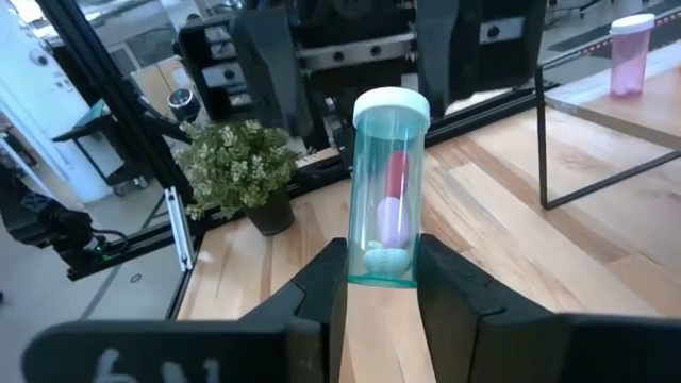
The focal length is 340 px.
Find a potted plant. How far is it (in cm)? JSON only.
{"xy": [237, 160], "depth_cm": 46.6}
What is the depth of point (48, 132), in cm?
348.8
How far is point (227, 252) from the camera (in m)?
0.58
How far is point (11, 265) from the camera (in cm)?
328.7
